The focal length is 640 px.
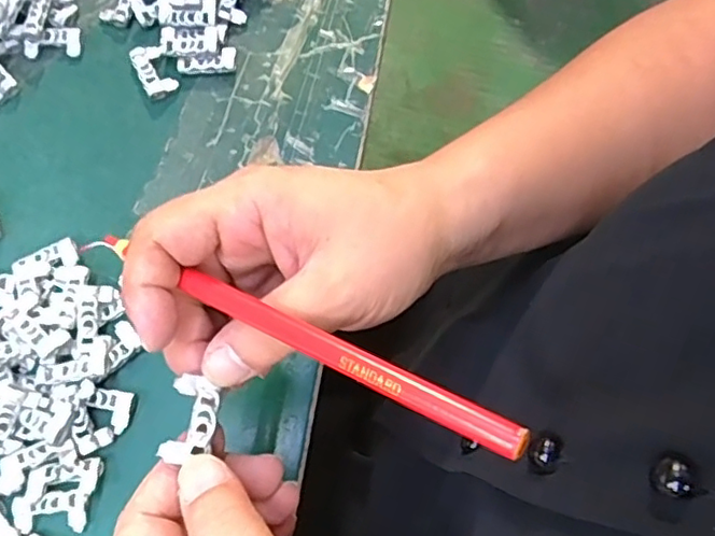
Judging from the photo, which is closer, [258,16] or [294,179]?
[294,179]

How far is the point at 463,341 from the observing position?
300 millimetres

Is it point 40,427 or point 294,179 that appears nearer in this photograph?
point 294,179

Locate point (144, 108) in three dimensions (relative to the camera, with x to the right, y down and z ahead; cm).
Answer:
(-11.1, -8.4, 33.5)

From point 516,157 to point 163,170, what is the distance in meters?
0.18

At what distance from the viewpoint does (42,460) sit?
0.28m

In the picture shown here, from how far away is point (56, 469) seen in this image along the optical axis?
27.4 centimetres

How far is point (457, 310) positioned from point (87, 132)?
0.21 metres

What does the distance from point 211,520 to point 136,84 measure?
0.778 feet

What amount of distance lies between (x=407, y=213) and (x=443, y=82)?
1011mm

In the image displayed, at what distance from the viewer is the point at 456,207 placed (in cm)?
23.3

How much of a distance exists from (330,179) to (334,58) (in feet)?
0.49

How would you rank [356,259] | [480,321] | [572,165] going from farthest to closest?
[480,321]
[572,165]
[356,259]

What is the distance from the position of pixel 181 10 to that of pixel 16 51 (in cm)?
9.2

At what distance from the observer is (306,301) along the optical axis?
208 mm

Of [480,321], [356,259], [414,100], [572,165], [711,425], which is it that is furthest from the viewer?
[414,100]

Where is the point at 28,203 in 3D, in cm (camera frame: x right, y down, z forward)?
(-16.4, -3.2, 31.9)

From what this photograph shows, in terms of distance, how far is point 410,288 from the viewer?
0.727 ft

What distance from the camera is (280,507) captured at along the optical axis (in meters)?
0.23

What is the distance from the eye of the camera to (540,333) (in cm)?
23.3

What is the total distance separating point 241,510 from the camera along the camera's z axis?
196mm

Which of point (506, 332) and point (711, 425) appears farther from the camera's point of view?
point (506, 332)

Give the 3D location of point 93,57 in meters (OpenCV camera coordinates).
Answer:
(-0.142, -0.113, 0.344)
